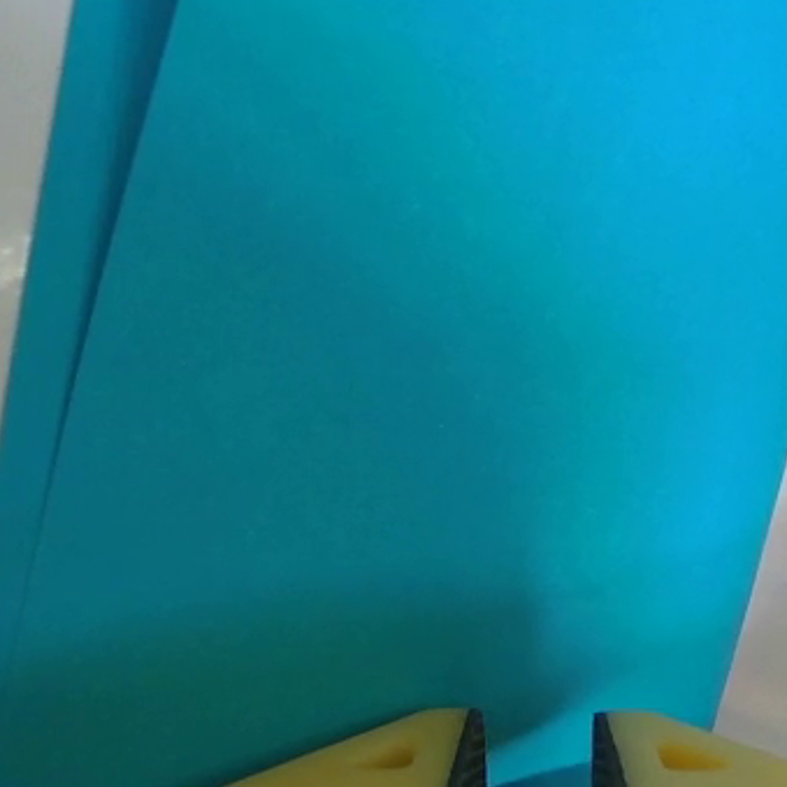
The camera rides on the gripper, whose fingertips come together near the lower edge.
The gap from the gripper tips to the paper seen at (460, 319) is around 4.5 centimeters.
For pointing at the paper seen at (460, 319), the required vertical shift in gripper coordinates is up.
